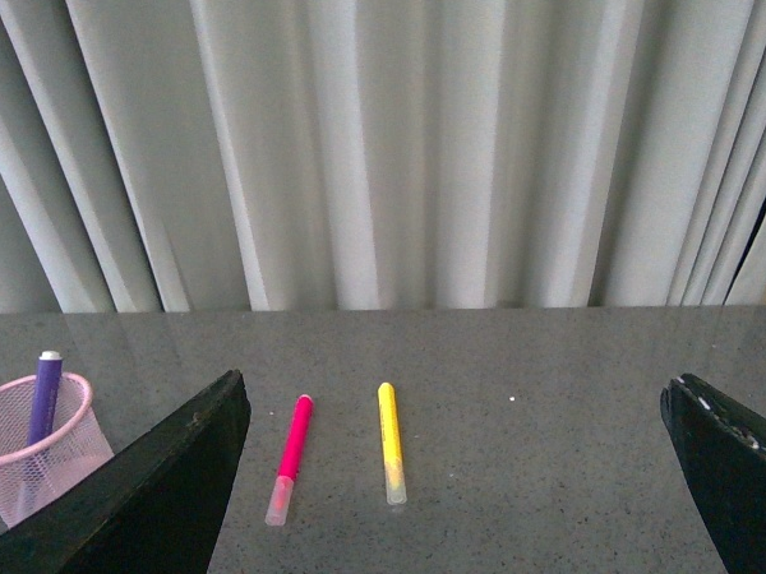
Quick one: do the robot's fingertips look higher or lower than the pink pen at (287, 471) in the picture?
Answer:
higher
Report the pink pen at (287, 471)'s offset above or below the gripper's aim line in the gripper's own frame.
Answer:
down by 11.3 inches
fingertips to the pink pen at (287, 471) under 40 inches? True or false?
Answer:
true
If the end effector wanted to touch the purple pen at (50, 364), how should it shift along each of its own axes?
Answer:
left by 10.2 inches / down by 6.4 inches / forward by 7.8 inches
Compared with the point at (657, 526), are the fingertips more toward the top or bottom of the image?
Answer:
top
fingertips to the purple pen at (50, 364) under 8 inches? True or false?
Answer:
false
